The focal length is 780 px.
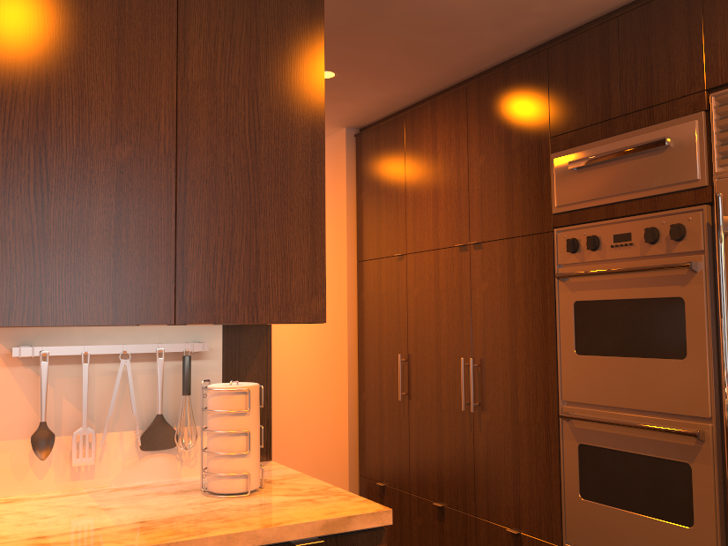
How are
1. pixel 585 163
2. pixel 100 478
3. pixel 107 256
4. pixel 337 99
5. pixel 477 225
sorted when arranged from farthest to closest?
pixel 337 99 → pixel 477 225 → pixel 585 163 → pixel 100 478 → pixel 107 256

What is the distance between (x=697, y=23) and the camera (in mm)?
2662

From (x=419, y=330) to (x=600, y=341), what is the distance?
1324mm

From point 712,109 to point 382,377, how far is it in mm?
2495

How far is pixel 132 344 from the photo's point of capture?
7.51 ft

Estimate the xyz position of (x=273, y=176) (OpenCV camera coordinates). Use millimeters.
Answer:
(-258, -275, 2238)

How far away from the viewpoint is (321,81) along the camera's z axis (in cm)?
233

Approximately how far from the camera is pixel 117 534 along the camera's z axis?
1749 mm

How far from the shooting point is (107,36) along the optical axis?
6.69 feet

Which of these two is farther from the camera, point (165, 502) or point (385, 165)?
point (385, 165)

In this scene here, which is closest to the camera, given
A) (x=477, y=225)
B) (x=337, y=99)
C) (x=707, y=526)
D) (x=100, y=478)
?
(x=100, y=478)

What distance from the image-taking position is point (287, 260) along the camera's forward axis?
2243 mm

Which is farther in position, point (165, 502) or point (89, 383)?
point (89, 383)

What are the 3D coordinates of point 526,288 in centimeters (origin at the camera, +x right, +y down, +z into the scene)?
(72, 7, 343)

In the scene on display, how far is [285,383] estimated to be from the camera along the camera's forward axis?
5674mm

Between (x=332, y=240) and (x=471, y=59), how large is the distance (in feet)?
5.76

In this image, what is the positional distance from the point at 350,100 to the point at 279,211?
2.21 m

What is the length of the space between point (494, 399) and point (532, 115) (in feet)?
4.27

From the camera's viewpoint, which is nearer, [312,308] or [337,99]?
[312,308]

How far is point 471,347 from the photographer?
3787 mm

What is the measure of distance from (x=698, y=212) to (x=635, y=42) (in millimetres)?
722

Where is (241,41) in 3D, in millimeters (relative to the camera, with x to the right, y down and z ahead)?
(-349, -655, 2215)

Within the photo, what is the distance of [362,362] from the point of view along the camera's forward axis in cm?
476
